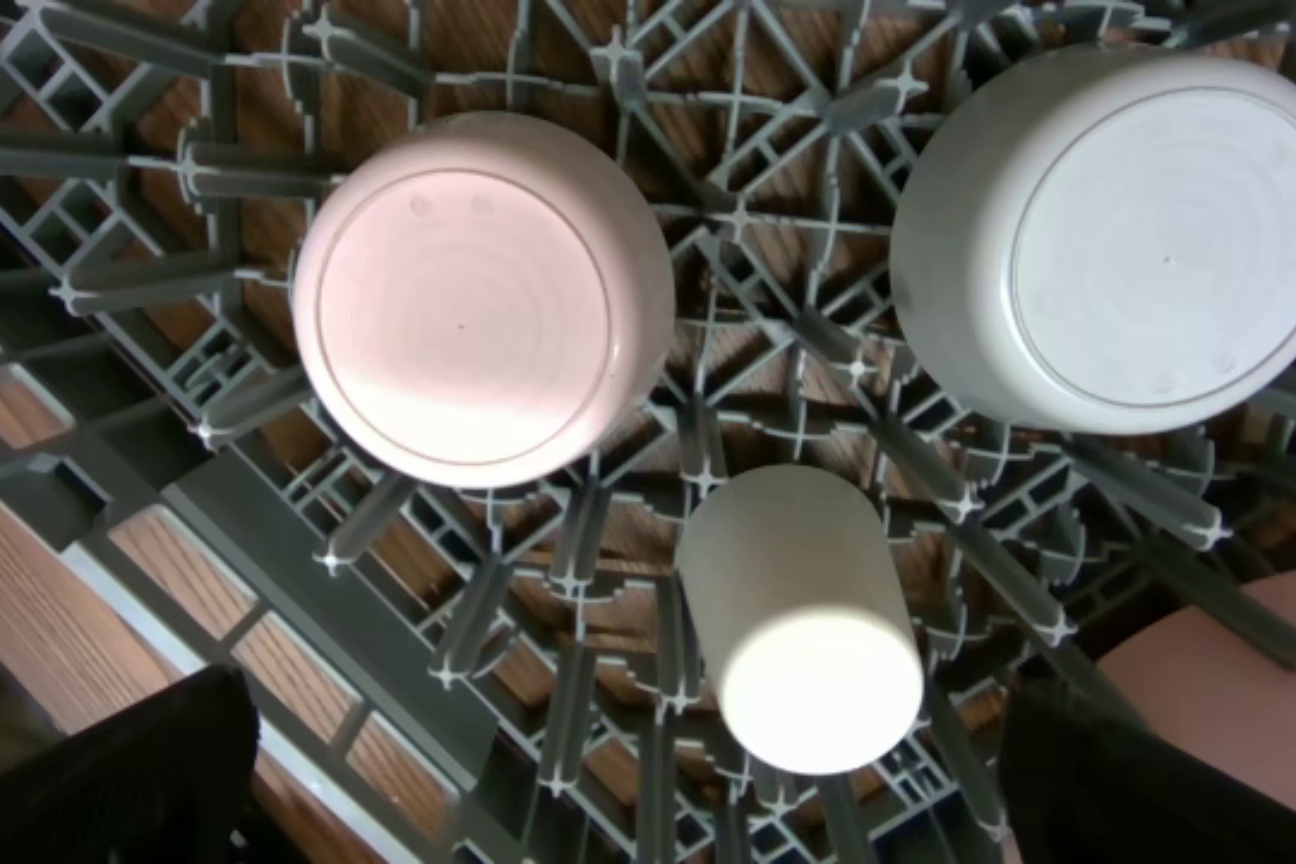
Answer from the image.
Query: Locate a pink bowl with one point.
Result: (481,286)
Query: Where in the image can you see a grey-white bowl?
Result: (1131,229)
